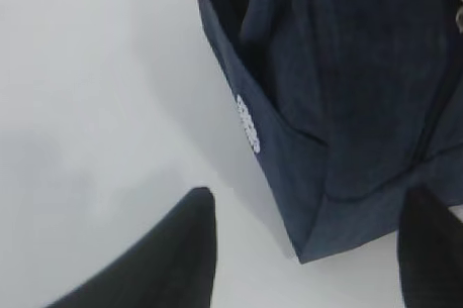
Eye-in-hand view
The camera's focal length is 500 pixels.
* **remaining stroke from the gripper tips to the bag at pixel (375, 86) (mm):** 69
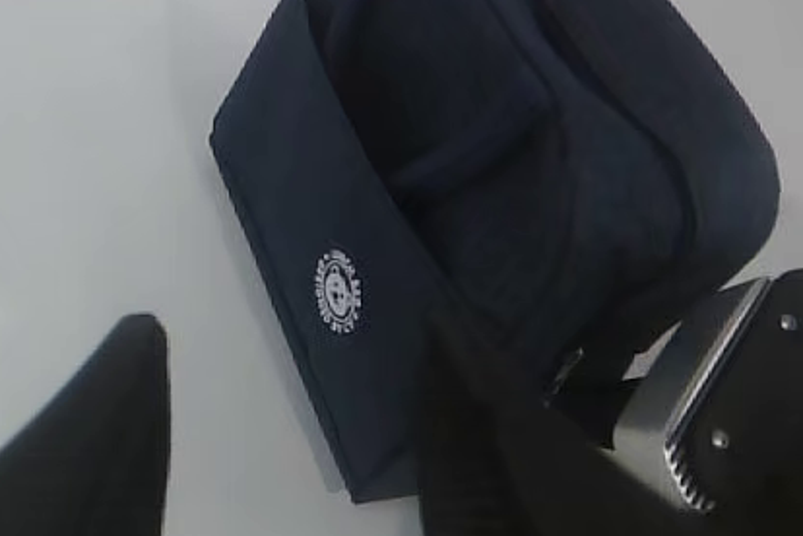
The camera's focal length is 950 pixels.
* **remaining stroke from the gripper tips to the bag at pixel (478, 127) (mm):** 214
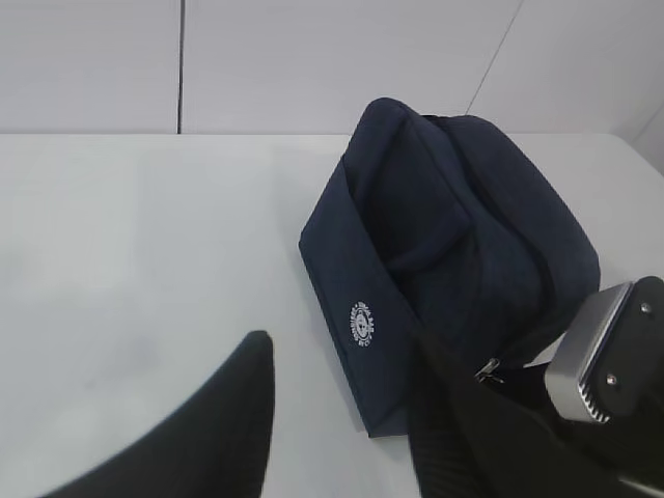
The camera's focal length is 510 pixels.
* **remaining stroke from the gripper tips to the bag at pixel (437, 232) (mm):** 216
